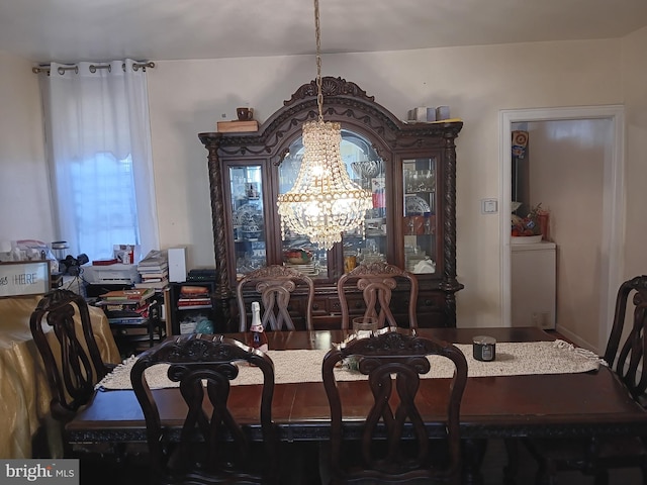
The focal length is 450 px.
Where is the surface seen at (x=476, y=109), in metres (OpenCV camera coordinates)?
(1.13, -0.98, 3.33)

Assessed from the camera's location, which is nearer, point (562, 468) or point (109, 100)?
point (562, 468)

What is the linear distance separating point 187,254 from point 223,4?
1.83m

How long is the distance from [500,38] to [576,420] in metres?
2.63

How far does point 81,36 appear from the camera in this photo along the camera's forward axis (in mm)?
2797

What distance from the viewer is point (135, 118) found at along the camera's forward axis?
3326mm

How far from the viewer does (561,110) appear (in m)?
3.29

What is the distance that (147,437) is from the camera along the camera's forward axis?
4.80 feet

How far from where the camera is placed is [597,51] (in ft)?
10.6

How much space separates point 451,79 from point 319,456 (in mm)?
2727

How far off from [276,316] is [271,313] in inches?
12.7

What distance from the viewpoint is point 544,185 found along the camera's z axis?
4.36 metres

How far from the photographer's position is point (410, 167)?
309 centimetres

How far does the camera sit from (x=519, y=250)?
4.14 meters

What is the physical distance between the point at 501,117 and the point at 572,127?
983mm

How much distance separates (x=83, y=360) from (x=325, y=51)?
2507mm

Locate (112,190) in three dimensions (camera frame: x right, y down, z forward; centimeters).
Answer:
(-158, -39, 339)

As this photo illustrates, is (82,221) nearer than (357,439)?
No

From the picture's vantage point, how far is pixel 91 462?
2146 millimetres

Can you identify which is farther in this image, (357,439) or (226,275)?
(226,275)

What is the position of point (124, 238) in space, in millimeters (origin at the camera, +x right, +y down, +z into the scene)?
(-1511, -27, 3447)
